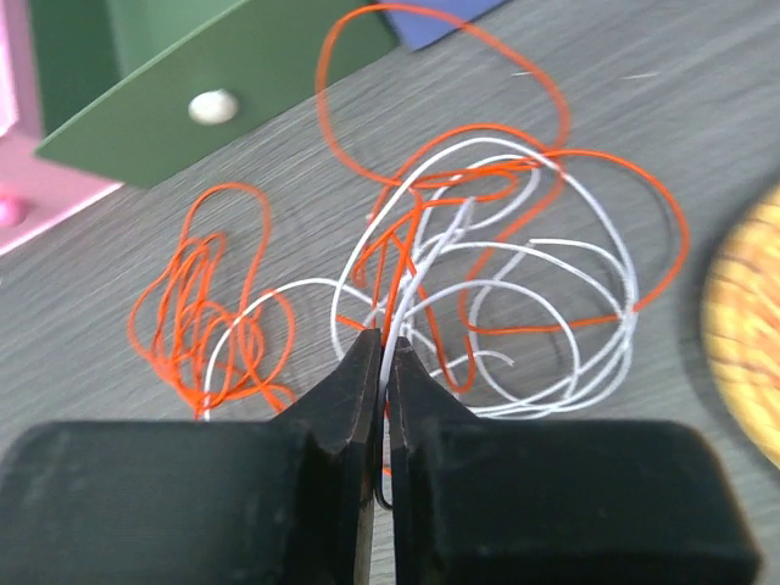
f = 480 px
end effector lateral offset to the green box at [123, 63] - Left 18cm.
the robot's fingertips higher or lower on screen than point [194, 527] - Higher.
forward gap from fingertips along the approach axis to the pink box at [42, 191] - 15cm.
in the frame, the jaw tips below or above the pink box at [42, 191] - Below.
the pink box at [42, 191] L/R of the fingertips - Left.
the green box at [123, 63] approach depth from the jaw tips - 23cm.
